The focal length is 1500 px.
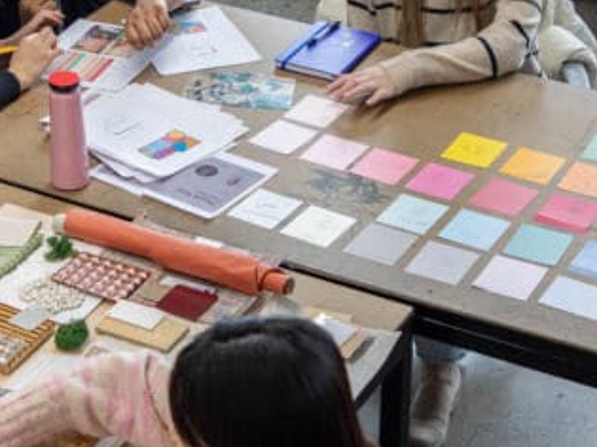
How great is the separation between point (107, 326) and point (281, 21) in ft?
3.87

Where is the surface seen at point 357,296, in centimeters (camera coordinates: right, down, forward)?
(9, 11, 227)

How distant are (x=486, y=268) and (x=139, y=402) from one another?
71 centimetres

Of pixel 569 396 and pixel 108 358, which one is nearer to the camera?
pixel 108 358

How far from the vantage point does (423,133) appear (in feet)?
8.98

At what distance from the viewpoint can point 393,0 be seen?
3.15 m

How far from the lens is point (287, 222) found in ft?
8.10

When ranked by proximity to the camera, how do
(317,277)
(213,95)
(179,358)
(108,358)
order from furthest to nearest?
(213,95) → (317,277) → (108,358) → (179,358)

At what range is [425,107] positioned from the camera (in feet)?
9.26

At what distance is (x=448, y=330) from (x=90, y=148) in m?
0.75

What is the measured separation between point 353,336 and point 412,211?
0.42 metres

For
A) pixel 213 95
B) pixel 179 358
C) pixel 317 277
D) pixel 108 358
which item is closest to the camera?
pixel 179 358

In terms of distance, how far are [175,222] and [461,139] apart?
0.58 metres

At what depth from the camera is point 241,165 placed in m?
2.62

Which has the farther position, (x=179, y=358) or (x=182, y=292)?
(x=182, y=292)

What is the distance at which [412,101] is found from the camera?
2840 mm

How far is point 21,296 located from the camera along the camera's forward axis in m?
2.20

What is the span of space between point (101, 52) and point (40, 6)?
219 millimetres

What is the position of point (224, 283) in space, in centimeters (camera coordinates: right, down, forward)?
(-11, 9, 224)

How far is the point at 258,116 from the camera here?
2788 mm

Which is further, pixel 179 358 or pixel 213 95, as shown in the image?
pixel 213 95

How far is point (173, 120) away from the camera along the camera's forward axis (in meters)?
2.74

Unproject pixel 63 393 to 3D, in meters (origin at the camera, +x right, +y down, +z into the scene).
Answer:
(-0.30, 0.21, 1.90)
